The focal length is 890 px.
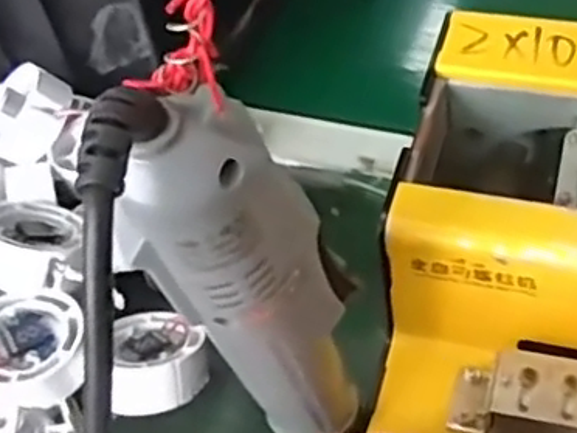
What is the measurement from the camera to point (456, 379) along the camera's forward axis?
334mm

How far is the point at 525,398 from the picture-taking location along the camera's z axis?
11.91 inches

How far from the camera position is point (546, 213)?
11.71 inches

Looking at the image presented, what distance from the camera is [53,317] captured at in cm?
43.5

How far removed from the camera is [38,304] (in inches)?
17.28

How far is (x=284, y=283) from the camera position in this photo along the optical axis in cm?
23.9

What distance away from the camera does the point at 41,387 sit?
0.418 m

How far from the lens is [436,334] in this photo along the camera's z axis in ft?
1.134

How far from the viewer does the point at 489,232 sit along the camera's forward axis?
0.987ft

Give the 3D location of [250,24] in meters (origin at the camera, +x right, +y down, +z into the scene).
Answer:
(-0.025, -0.138, 0.637)
